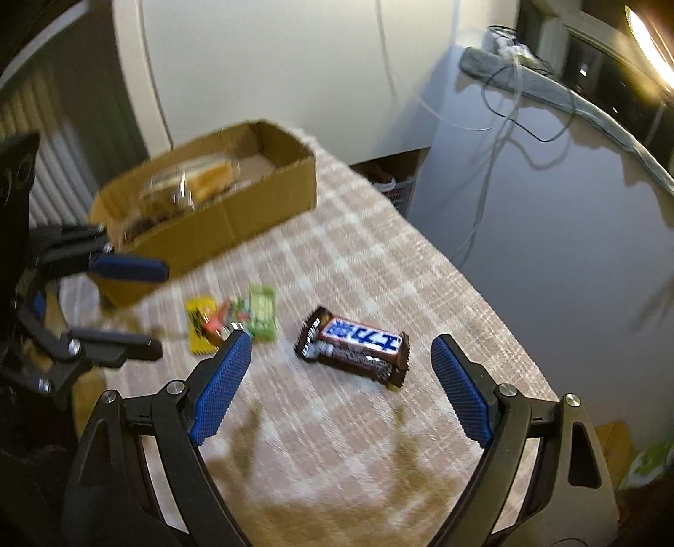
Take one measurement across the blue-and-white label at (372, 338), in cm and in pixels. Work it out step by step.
Real size ≈ 5.3 cm
Endpoints: (327, 326), (399, 346)
Size in pixels = √((399 − 327)² + (346 − 326)²) = 75 px
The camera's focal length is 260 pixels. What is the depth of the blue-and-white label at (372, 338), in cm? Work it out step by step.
Distance from the camera = focal length × real size / size in pixels = 260 × 5.3 / 75 = 18.4 cm
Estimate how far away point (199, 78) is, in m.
0.278
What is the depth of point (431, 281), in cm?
22.4
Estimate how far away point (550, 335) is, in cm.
47.9
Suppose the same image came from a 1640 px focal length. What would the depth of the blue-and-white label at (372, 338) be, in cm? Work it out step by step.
Distance from the camera = focal length × real size / size in pixels = 1640 × 5.3 / 75 = 115.9 cm
